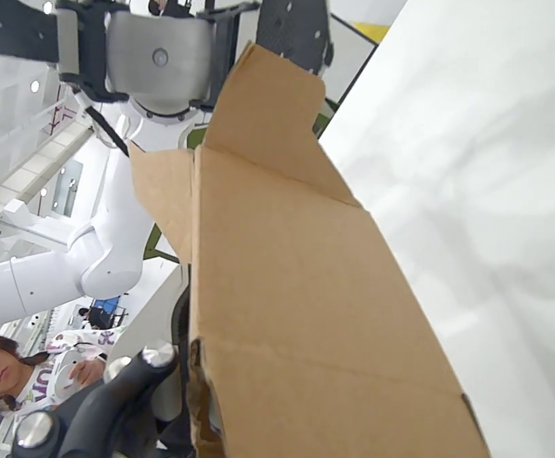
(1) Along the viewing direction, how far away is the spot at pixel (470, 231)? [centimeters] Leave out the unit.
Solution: 27.9
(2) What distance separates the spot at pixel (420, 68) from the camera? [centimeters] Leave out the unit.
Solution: 40.2
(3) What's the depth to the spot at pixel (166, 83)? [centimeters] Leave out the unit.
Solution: 17.5
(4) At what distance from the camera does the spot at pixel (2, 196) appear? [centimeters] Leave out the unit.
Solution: 481.3
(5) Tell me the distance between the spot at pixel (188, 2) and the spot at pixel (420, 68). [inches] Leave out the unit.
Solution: 10.9
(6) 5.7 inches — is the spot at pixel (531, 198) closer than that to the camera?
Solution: No.
